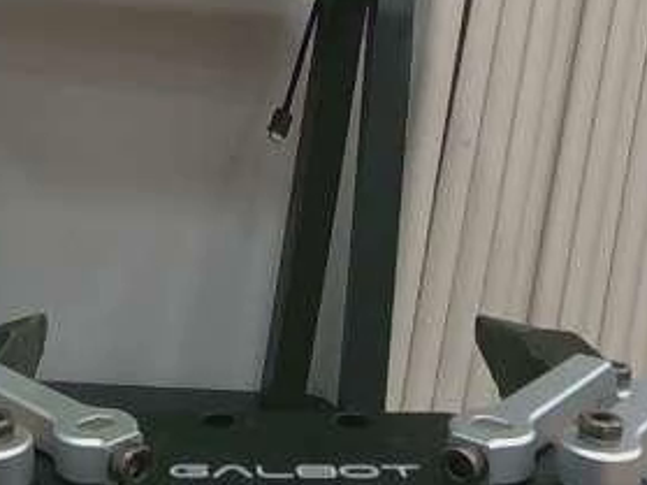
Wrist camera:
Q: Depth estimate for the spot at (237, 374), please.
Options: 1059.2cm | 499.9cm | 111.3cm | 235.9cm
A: 111.3cm
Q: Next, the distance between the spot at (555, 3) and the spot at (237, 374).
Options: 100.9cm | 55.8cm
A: 55.8cm
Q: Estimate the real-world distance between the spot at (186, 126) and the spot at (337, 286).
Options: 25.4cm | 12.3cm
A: 25.4cm
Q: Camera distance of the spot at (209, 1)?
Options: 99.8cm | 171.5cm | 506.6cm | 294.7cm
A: 99.8cm
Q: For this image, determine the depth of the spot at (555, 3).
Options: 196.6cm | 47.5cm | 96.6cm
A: 96.6cm
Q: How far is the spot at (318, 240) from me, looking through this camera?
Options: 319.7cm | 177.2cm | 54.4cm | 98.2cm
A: 98.2cm
